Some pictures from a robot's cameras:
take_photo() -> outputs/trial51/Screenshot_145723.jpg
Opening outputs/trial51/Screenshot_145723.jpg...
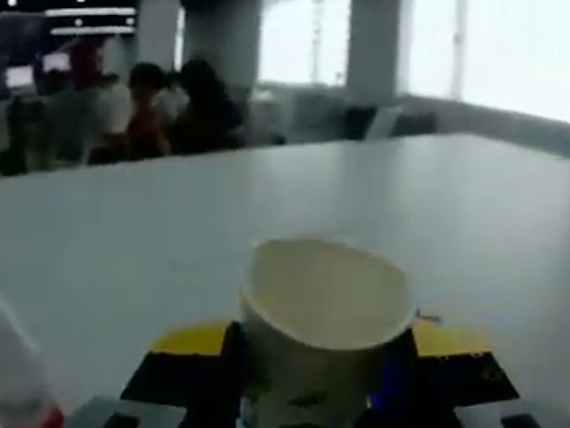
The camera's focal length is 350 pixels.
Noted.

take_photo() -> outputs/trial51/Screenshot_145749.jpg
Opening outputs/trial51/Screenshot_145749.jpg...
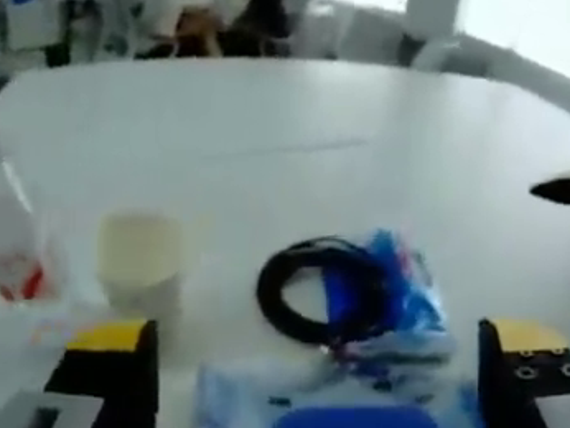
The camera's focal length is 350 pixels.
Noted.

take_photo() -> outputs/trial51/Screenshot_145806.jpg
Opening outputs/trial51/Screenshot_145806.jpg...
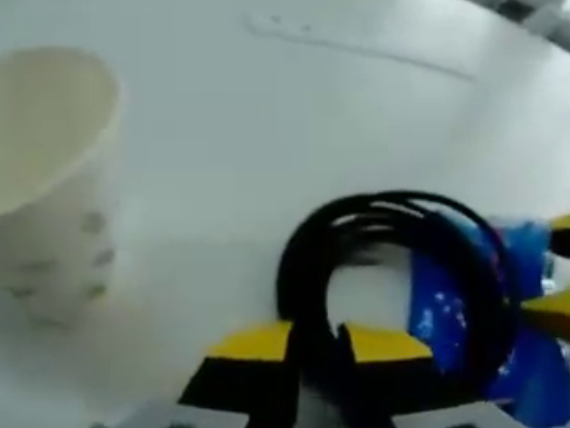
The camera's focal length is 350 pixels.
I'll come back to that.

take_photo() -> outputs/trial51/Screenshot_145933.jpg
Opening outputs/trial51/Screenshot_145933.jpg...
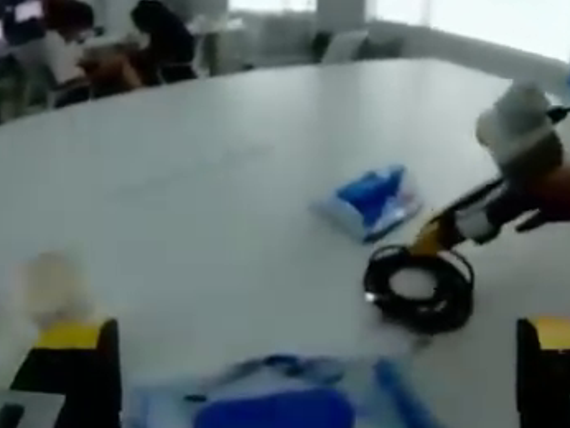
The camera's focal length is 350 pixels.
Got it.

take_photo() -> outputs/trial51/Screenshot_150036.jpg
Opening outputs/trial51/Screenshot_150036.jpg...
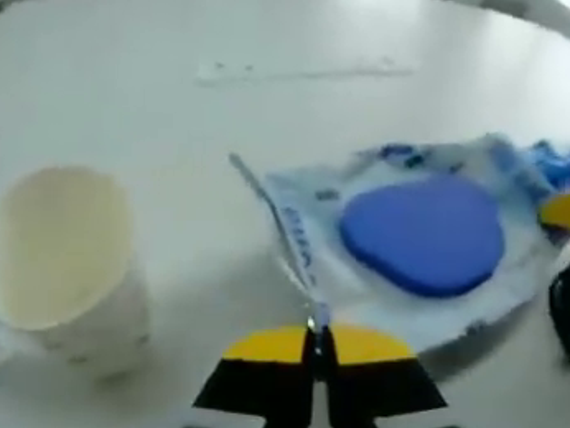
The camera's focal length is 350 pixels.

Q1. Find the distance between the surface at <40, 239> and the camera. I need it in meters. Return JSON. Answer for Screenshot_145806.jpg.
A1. {"answer_m": 0.07}

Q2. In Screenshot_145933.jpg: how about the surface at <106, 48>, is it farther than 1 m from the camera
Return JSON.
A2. {"answer": true}

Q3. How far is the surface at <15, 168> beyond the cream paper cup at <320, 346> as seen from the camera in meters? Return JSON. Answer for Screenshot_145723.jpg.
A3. {"answer_m": 2.65}

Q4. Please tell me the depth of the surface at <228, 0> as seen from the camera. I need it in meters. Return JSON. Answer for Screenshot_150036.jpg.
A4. {"answer_m": 0.56}

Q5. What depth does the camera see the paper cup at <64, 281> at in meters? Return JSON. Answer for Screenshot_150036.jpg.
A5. {"answer_m": 0.09}

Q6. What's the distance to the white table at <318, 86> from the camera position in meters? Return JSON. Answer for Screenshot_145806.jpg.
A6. {"answer_m": 0.25}

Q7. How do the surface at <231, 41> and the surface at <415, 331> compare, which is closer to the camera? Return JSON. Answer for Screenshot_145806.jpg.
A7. {"answer": "surface at <415, 331>"}

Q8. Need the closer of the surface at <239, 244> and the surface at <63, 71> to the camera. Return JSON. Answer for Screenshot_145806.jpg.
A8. {"answer": "surface at <63, 71>"}

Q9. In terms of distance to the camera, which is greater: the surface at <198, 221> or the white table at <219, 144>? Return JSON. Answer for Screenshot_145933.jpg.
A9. {"answer": "white table at <219, 144>"}

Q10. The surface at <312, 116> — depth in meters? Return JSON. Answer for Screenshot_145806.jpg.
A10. {"answer_m": 0.23}

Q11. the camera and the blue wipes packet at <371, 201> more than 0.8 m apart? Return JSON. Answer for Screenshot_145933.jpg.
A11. {"answer": false}

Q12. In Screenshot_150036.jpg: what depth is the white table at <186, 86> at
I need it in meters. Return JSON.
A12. {"answer_m": 0.32}

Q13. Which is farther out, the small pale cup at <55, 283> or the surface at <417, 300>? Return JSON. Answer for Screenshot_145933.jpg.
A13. {"answer": "surface at <417, 300>"}

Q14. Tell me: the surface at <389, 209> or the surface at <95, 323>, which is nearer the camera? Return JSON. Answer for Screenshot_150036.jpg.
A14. {"answer": "surface at <95, 323>"}

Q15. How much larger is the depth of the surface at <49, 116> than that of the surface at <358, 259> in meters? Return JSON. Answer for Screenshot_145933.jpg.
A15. {"answer_m": 0.42}

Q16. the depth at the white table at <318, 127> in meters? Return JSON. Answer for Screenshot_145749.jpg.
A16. {"answer_m": 0.62}

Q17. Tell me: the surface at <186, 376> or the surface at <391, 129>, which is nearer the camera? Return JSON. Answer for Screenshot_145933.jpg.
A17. {"answer": "surface at <186, 376>"}

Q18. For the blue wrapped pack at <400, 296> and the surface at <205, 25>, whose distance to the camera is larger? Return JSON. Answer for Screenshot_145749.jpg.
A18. {"answer": "surface at <205, 25>"}

